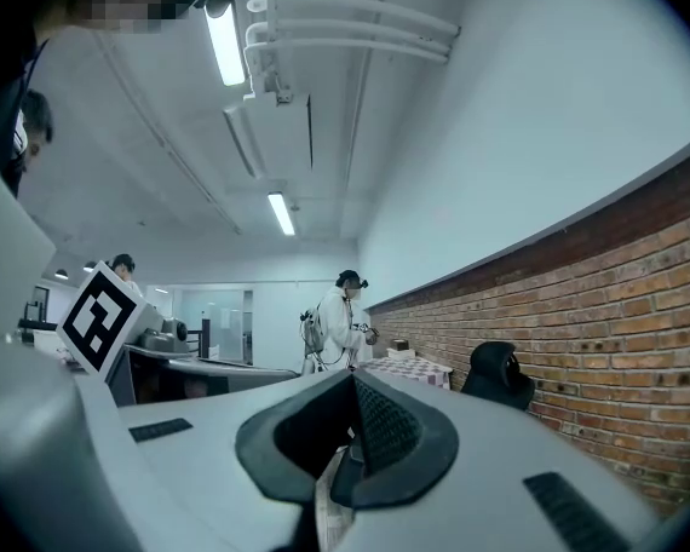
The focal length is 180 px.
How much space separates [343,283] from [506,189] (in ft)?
4.359

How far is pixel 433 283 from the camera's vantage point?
139.0cm

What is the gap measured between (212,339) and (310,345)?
372.0 cm

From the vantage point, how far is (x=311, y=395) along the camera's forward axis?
7.8 cm

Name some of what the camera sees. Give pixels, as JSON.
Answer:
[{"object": "cup", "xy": [328, 504]}]

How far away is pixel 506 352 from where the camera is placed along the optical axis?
1.731 ft

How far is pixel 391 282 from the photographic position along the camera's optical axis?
2.128 metres

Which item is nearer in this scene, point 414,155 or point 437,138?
point 437,138

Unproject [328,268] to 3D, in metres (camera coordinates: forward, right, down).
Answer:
(4.108, -0.370, -0.178)

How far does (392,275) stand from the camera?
2.073m

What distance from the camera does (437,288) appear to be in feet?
4.594

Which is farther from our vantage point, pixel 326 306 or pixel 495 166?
pixel 326 306

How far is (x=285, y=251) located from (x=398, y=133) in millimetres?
3270

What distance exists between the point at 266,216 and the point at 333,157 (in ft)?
6.348

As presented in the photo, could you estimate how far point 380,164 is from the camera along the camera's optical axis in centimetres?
218.8

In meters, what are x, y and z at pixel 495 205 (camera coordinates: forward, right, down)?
(0.668, 0.697, -0.336)

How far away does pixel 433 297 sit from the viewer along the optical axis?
1.461 meters
